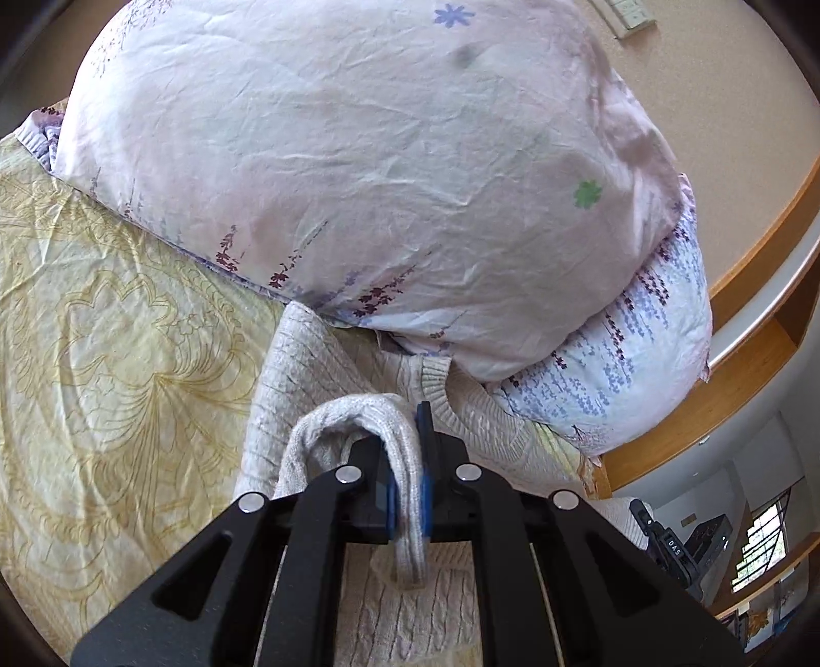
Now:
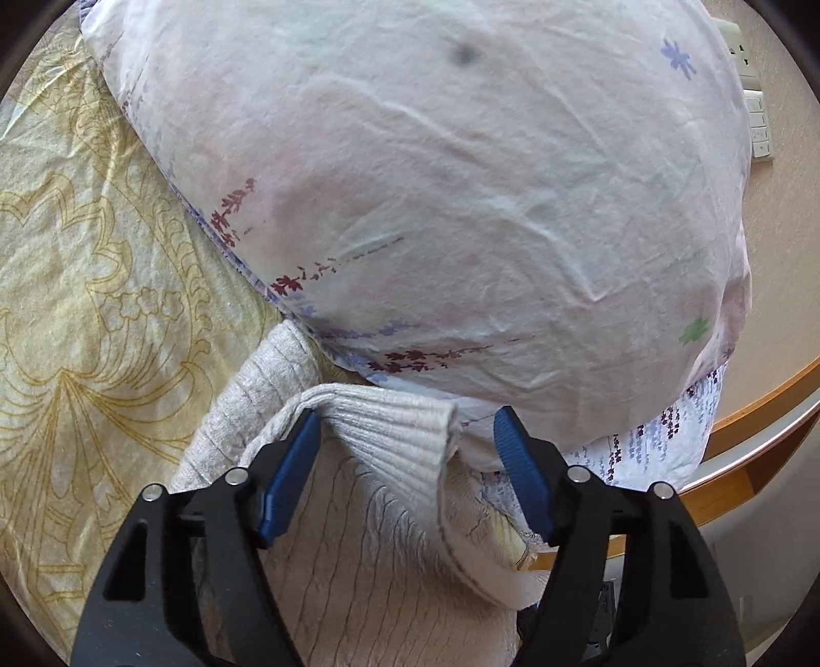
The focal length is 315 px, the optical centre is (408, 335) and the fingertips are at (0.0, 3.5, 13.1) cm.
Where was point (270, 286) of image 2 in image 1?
[268, 285]
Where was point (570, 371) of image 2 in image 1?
[487, 260]
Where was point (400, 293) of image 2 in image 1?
[343, 252]
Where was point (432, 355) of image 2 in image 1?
[387, 287]
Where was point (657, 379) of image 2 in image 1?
[585, 244]
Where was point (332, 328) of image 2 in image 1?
[318, 296]
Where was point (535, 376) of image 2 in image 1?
[464, 273]
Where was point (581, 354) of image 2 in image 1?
[486, 244]
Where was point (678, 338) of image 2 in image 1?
[573, 204]
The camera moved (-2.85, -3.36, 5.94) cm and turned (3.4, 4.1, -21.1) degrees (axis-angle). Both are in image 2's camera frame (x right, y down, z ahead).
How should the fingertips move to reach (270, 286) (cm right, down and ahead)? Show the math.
Same point in image 1: (268, 285)
Lens distortion: too large to triangulate
Depth ≈ 12.9 cm
Right of the camera ≈ -6.1 cm
Down from the camera ≈ -2.2 cm
Offset = (right, down, depth) − fingertips = (-6.1, -2.2, 12.9) − (0.0, 3.5, 13.1) = (-6.1, -5.7, -0.2) cm
Would the fingertips close on that exact spot? no
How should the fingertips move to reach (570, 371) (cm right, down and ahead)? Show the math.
Same point in image 1: (487, 260)
Lens distortion: too large to triangulate
Depth ≈ 13.2 cm
Right of the camera ≈ 7.5 cm
Down from the camera ≈ 1.7 cm
Offset = (right, down, depth) − fingertips = (7.5, 1.7, 13.2) − (0.0, 3.5, 13.1) = (7.5, -1.8, 0.1) cm
Would the fingertips close on that exact spot? no
